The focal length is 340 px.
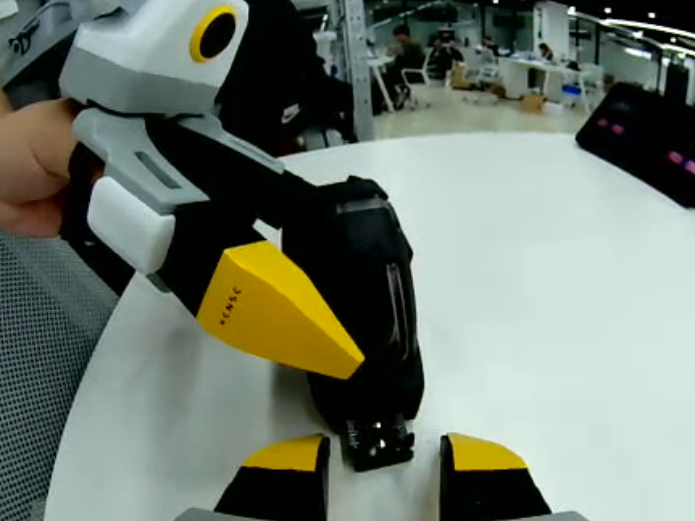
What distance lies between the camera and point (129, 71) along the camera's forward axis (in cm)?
8.4

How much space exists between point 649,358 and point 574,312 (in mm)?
56

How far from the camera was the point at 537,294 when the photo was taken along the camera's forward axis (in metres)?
0.184

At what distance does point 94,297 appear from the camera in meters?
0.235

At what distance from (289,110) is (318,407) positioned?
0.864 m

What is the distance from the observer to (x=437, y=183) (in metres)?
0.330

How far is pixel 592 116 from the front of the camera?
1.296ft

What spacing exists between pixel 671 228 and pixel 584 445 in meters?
0.267

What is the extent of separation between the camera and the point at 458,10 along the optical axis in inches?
167.50

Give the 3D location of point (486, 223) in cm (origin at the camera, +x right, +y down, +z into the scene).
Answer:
(11.0, -3.0, 25.6)

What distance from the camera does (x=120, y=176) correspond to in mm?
83

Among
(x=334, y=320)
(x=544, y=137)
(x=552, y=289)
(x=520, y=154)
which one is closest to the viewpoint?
(x=334, y=320)

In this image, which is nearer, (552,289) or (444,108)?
(552,289)

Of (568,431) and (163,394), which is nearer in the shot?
(568,431)

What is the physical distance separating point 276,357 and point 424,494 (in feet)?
0.266

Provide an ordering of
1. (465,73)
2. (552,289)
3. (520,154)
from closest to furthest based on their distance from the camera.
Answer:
(552,289) → (520,154) → (465,73)

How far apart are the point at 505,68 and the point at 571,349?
474.9 centimetres

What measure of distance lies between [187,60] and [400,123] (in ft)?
11.048

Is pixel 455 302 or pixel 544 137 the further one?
pixel 544 137

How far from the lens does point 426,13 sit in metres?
4.344

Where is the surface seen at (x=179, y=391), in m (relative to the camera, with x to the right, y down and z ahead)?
(-0.095, 0.071, 0.163)

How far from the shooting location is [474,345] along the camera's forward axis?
0.535 feet

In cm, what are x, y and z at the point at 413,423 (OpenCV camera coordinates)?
(2.8, 7.1, 13.5)
